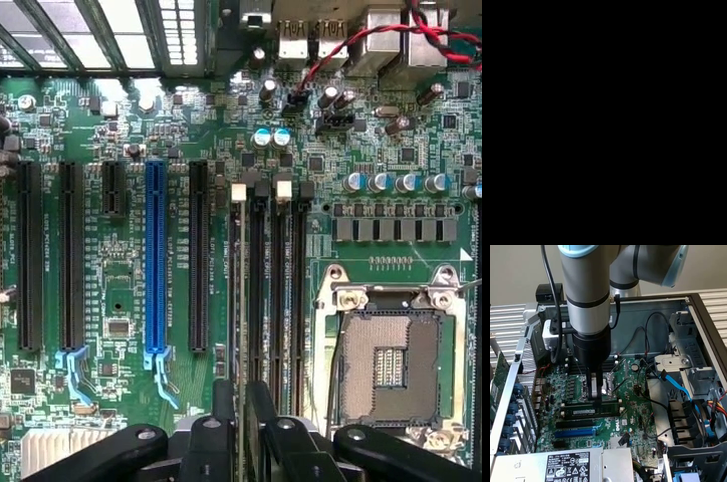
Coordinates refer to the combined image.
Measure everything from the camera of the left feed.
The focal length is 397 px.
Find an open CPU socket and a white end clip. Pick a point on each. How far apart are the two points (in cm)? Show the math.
Open CPU socket: at (388, 368), depth ~ 19.6 cm
White end clip: at (238, 189), depth ~ 17.6 cm
Gap across the image ~ 11.5 cm
Depth gap = 19.6 - 17.6 = 2.0 cm
Straight-line distance = sqrt(gap across the image**2 + depth gap**2) = sqrt(11.5**2 + 2.0**2) = 11.7 cm
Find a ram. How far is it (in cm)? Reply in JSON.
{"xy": [238, 301], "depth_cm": 19.5}
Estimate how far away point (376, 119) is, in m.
0.195
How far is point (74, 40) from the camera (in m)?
0.162
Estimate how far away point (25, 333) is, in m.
0.188
